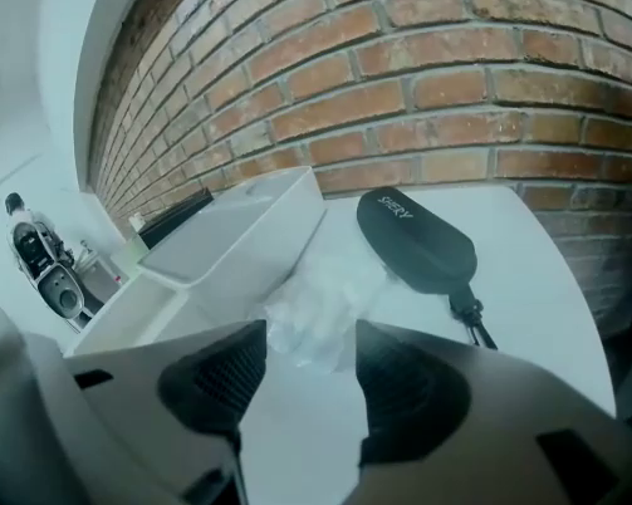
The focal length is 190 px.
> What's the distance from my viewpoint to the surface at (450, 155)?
22.7 cm
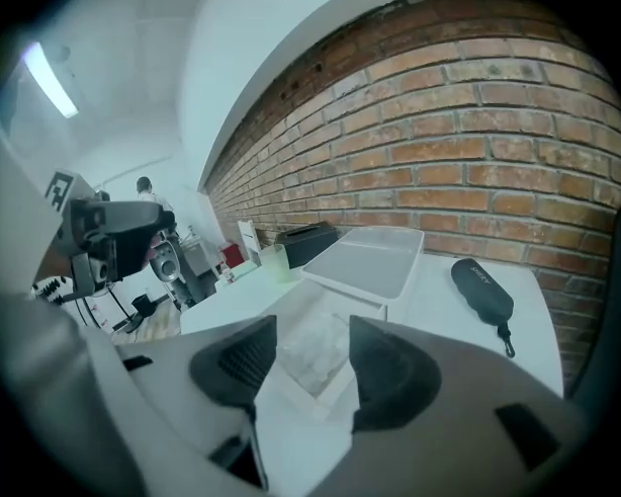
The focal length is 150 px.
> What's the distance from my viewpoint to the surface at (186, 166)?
184.1 cm
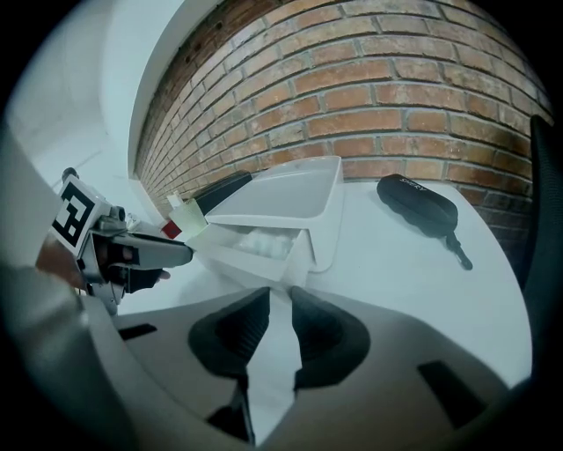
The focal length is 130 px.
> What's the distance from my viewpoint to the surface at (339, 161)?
24.1 cm
